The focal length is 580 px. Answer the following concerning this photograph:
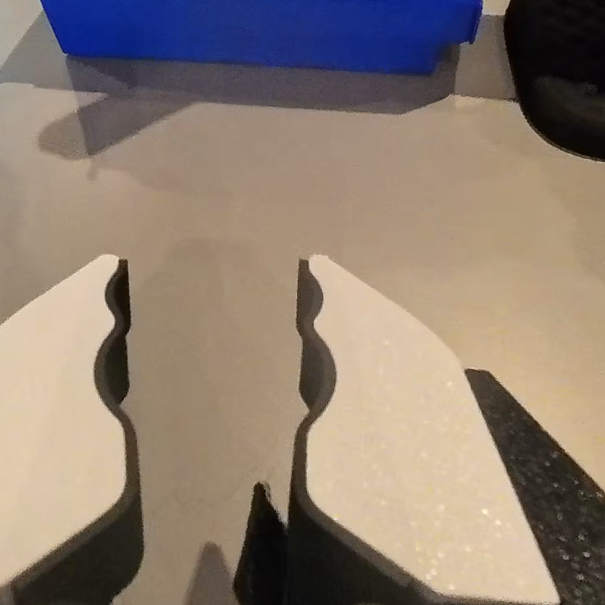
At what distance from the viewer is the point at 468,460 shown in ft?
0.27

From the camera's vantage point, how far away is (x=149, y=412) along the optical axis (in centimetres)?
25.2

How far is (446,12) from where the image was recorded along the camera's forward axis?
354 millimetres

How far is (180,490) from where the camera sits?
232 mm

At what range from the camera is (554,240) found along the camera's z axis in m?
0.32

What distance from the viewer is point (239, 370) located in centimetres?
26.6

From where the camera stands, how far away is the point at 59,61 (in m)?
0.41

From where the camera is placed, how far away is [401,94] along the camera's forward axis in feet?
1.27

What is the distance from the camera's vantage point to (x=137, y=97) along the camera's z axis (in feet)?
1.26
